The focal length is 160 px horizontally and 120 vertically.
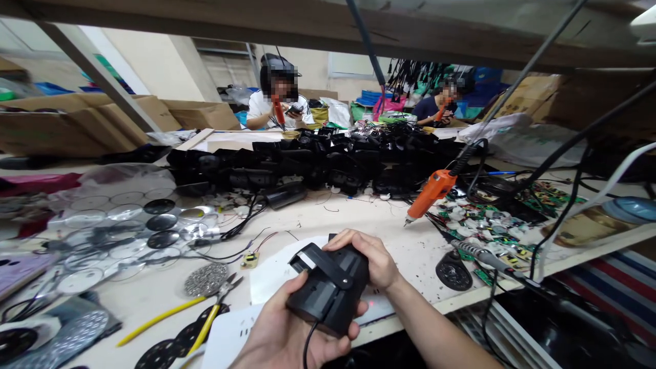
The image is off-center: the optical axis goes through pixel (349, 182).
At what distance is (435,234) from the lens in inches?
17.07

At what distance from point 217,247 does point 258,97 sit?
123.7cm

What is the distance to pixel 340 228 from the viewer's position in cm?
43.2

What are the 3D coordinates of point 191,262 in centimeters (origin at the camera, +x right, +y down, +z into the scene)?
(-32.3, 21.7, 33.2)

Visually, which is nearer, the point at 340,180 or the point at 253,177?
the point at 253,177

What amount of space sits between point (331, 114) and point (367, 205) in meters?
2.583

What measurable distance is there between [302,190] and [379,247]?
0.318m

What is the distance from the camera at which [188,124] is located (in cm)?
93.1

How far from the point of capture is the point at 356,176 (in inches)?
22.26

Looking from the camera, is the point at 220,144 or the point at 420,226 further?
the point at 220,144

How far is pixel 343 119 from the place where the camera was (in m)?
2.589

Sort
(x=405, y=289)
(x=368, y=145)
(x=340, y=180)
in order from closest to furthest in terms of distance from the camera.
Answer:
(x=405, y=289)
(x=340, y=180)
(x=368, y=145)

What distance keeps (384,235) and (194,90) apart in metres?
1.835

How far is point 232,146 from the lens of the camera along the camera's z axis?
821 millimetres

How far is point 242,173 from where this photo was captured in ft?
1.544

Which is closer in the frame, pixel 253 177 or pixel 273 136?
pixel 253 177

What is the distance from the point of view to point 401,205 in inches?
20.52

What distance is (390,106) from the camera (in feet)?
7.412

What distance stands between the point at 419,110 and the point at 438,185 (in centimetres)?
163.3

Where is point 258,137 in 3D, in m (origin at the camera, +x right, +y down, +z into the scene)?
(-0.512, -0.339, 0.915)

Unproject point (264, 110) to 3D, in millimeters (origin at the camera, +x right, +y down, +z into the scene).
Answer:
(-573, -654, 1107)

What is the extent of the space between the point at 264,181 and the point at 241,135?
723mm

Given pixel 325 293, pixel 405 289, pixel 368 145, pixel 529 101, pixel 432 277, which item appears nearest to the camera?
pixel 325 293
